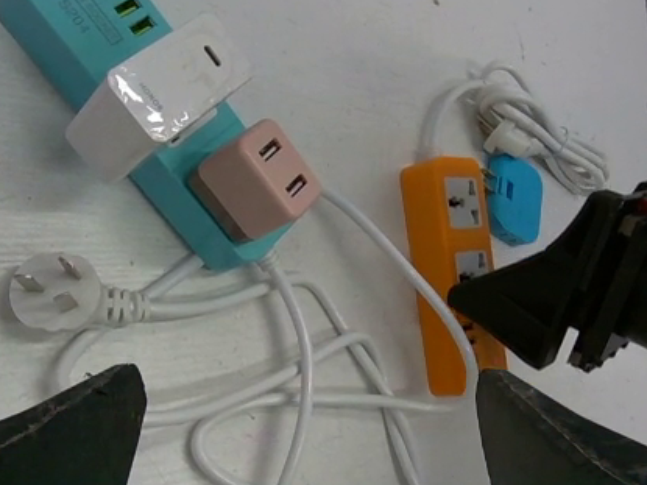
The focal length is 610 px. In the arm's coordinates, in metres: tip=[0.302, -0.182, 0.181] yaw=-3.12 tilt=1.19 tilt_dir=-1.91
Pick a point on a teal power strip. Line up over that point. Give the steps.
Teal power strip: pixel (69, 2)
Going straight down, the gripper lands at: (77, 397)
Gap right in the image: about -0.030 m
Gap up in the image: about 0.160 m
Image right, in the arm's axes = (cos(yaw), sin(yaw)) = (cos(-3.12), sin(-3.12)) = (-1.000, -0.022)
Image up, in the arm's axes = (-sin(yaw), cos(yaw)) = (0.022, -1.000)
Move = gap right * image right + gap up * image up = -0.030 * (-1.000, -0.022) + 0.160 * (0.022, -1.000) = (0.034, -0.159) m
Goal = tip + move = (0.302, -0.182) + (0.034, -0.159) = (0.336, -0.341) m
Length of the move = sqrt(0.034^2 + (-0.159)^2) = 0.163 m
Already lined up (within 0.02 m)? 0.163 >= 0.02, so no
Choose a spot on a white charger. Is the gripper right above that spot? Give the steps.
White charger: pixel (162, 89)
Going straight down, the gripper lands at: (77, 397)
Gap right in the image: about -0.011 m (measured in the arm's xy plane; from this camera angle, the point appears right of the landing spot)
Gap up in the image: about 0.103 m
Image right, in the arm's axes = (cos(yaw), sin(yaw)) = (cos(-3.12), sin(-3.12)) = (-1.000, -0.022)
Image up, in the arm's axes = (-sin(yaw), cos(yaw)) = (0.022, -1.000)
Move = gap right * image right + gap up * image up = -0.011 * (-1.000, -0.022) + 0.103 * (0.022, -1.000) = (0.013, -0.103) m
Goal = tip + move = (0.302, -0.182) + (0.013, -0.103) = (0.315, -0.285) m
Length of the move = sqrt(0.013^2 + (-0.103)^2) = 0.104 m
Lined up (within 0.02 m)? 0.104 >= 0.02, so no
